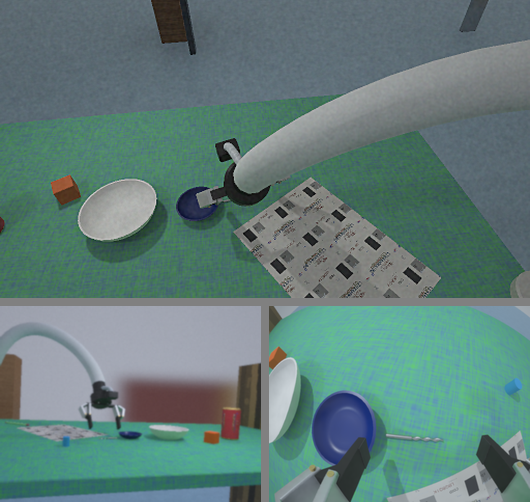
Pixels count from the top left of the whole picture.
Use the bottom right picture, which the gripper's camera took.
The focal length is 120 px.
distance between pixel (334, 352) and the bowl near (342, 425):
127 millimetres
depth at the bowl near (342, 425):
132 millimetres
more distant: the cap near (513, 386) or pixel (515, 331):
pixel (515, 331)
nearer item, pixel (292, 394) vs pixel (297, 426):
pixel (292, 394)
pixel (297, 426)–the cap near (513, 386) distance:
329 millimetres
